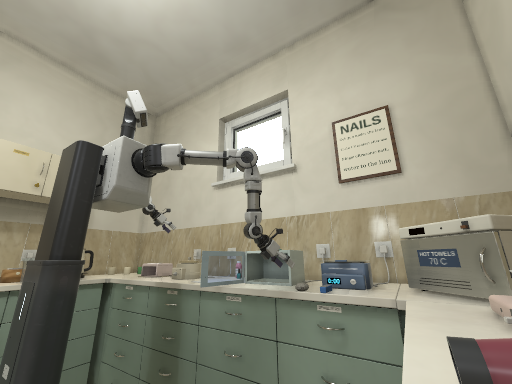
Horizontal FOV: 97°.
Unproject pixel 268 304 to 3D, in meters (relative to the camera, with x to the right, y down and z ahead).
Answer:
(0.055, 0.491, 0.993)

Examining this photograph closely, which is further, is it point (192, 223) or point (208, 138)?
point (208, 138)

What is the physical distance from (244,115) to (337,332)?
1.879 metres

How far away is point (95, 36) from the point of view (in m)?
1.855

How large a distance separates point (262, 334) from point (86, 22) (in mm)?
2451

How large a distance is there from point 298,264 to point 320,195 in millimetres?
503

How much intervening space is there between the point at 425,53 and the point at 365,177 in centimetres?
81.5

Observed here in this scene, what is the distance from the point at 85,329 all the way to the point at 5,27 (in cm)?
236.8

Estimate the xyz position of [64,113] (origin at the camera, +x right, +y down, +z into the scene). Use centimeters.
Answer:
(-174.6, -71.6, 207.4)

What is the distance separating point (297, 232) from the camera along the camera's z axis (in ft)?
4.996

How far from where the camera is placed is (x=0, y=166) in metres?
1.501

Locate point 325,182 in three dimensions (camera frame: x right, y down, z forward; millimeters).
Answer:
(458, -63, 1499)

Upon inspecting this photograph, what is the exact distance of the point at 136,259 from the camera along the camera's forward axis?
7.903 feet

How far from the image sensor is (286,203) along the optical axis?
5.314 ft

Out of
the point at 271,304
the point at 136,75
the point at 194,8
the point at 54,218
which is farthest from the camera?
the point at 136,75

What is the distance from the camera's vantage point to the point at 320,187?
1510 millimetres

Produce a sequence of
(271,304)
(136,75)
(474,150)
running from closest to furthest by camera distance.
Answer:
(271,304), (474,150), (136,75)

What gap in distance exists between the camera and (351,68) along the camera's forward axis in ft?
5.209

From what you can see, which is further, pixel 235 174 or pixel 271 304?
pixel 235 174

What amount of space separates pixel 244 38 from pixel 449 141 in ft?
5.414

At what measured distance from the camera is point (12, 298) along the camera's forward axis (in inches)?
50.83

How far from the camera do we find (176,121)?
2.641m

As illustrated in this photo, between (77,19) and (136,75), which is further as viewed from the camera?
(136,75)
